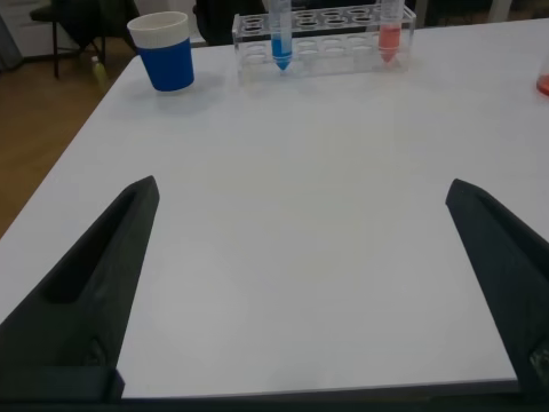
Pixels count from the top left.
- Which lies at a shorter distance from the camera: the point at [138, 379] or the point at [172, 85]?
= point at [138, 379]
- In three-dimensional space, how far apart are the point at [138, 379] and the point at [390, 70]? Report lengths in mm. Number only.
= 483
- What's the spatial distance between the point at [316, 226] and the point at [46, 143]? Report lengths in mm. Number only.
= 1988
- Could you check if the point at [390, 70] is closer to the camera than 200 mm? (yes/no)
= No.
- Find the distance between the point at [46, 143] and the camera. Report lengths in mm. Number only.
= 1861
- Check which of the point at [323, 171] and the point at [503, 359] is farther from the camera.
= point at [323, 171]
- How far away from the viewer does the point at [316, 226] sit? Report lengths in mm. Number only.
= 309
- how far the point at [172, 85] from the point at [503, 359]
Report lengths in mm. Number only.
= 468
